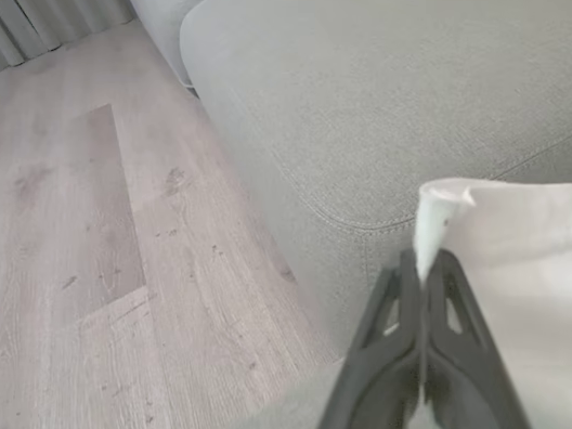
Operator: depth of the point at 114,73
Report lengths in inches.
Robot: 95.7 in.
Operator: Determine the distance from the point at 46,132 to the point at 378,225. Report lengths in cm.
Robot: 186.3 cm.
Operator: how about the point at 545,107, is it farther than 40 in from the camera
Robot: No.
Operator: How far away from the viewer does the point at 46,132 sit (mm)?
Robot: 2059 mm.
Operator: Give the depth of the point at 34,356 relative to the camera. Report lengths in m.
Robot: 1.050 m.
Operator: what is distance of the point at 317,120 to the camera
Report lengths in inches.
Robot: 23.1 in.
